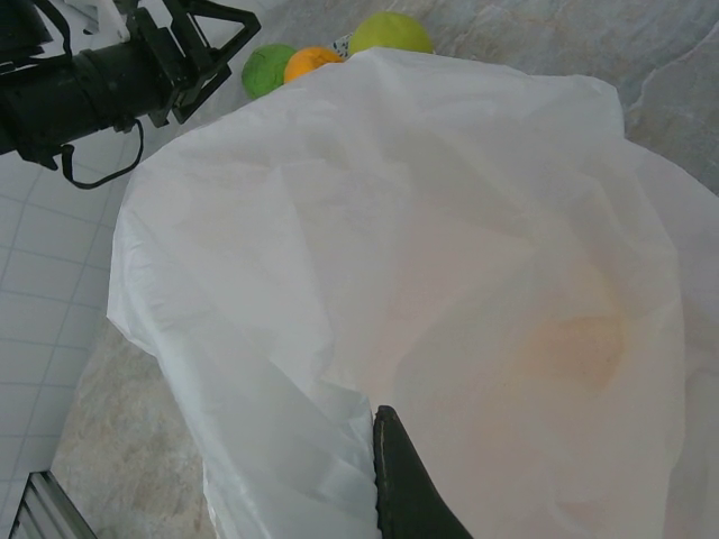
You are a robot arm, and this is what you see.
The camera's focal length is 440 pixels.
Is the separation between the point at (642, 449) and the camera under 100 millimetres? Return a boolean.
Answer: False
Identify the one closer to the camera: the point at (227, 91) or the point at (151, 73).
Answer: The point at (151, 73).
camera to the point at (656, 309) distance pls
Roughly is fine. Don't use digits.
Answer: Two hundred twenty-six millimetres.
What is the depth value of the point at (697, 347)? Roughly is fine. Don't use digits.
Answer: Two hundred eleven millimetres.
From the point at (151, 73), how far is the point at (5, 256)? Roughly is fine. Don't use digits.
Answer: Four hundred seventy-six millimetres.
